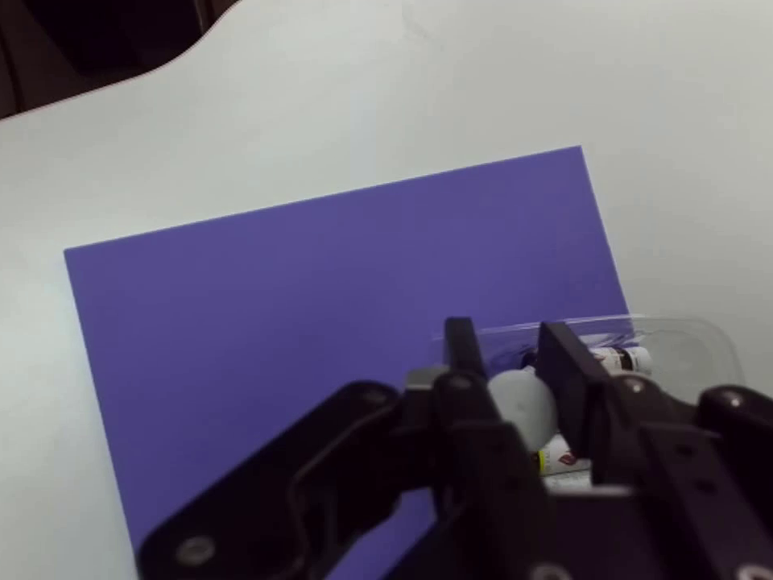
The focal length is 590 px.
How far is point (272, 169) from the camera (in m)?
0.357
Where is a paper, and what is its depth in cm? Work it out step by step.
Pixel: (290, 306)
Edge pixels: (98, 399), (616, 277)
Size in pixels = √((616 − 98)² + (399 − 277)²) = 532 px
Real size ≈ 32.9 cm
Distance from the camera = focal length × real size / size in pixels = 590 × 32.9 / 532 = 36.5 cm
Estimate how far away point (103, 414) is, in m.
0.328
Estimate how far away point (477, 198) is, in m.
0.383
